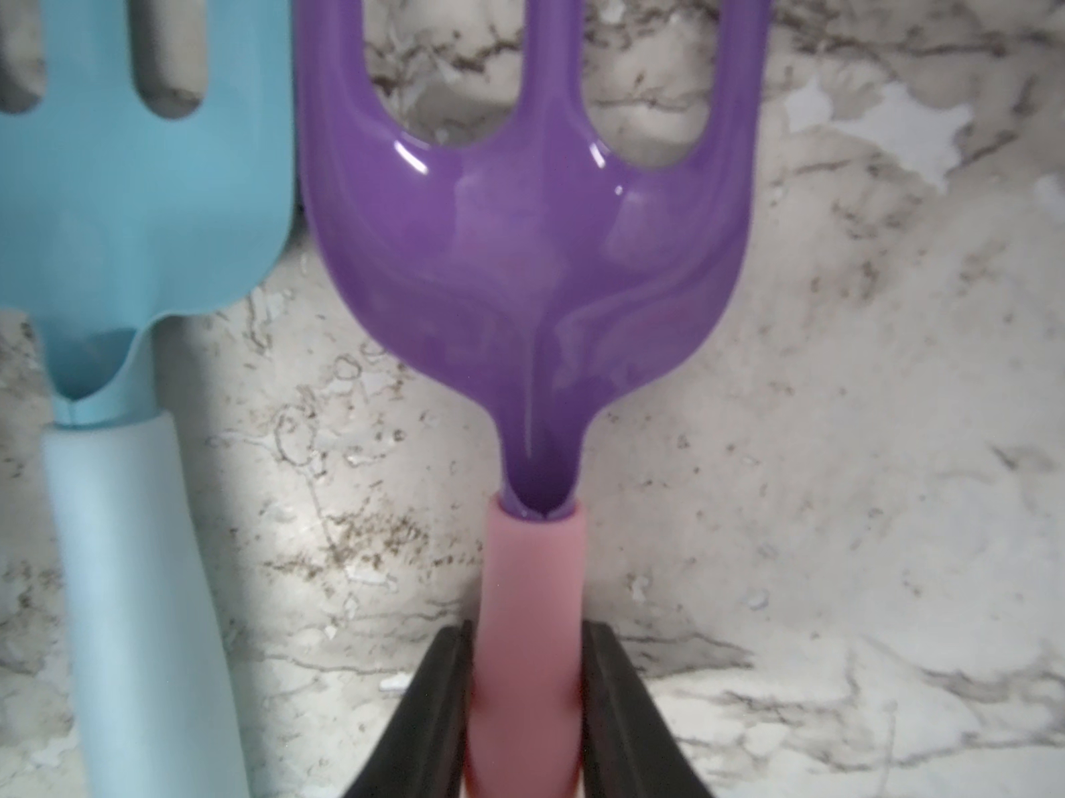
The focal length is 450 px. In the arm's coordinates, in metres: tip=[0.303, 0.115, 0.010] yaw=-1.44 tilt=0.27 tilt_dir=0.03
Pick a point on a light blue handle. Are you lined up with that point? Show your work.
Light blue handle: pixel (149, 662)
Going straight down, the gripper lands at: (514, 656)
Gap right in the image ~ -0.065 m
Gap up in the image ~ 0.010 m
Image right, in the arm's axes = (cos(yaw), sin(yaw)) = (cos(-1.44), sin(-1.44)) = (0.130, -0.991)
Image up, in the arm's axes = (-sin(yaw), cos(yaw)) = (0.991, 0.130)
Move = gap right * image right + gap up * image up = -0.065 * (0.130, -0.991) + 0.010 * (0.991, 0.130) = (0.001, 0.066) m
Goal = tip + move = (0.303, 0.115) + (0.001, 0.066) = (0.304, 0.181) m
Length of the move = sqrt(0.001**2 + 0.066**2) = 0.066 m
Lined up (within 0.02 m)? 0.066 >= 0.02, so no
